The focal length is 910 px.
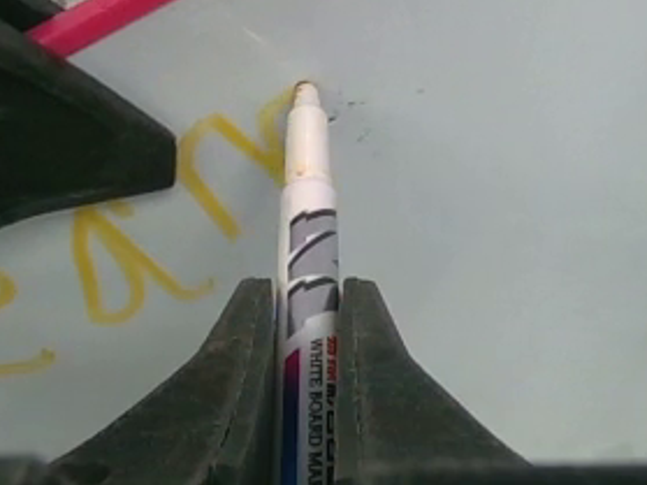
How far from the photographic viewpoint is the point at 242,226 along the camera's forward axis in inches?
7.80

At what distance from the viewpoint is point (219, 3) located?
16.2 cm

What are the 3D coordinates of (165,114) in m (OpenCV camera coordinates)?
(-0.030, -0.025, 0.174)

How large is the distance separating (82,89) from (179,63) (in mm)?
19

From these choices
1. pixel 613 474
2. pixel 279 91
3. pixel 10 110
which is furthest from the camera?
pixel 279 91

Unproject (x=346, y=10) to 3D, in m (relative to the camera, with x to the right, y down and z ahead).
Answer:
(0.004, -0.044, 0.170)

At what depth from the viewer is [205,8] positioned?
16.2 cm

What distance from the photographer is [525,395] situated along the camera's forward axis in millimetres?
280

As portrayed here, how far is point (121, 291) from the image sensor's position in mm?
201

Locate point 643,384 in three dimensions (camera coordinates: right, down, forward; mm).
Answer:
(105, 46, 298)

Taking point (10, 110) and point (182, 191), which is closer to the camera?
point (10, 110)

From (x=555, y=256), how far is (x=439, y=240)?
37 millimetres

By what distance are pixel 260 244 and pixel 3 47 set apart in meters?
0.08

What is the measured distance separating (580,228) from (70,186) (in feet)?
0.42

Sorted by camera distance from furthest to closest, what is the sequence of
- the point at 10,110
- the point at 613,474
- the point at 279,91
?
the point at 279,91 > the point at 10,110 > the point at 613,474

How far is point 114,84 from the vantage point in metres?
0.17

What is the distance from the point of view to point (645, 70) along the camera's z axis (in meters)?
0.20

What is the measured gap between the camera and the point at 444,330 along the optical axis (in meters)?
0.24

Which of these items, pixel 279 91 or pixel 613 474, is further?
pixel 279 91

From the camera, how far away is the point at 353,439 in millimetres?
85

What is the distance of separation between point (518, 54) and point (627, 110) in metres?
0.04

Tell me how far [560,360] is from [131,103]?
161 mm
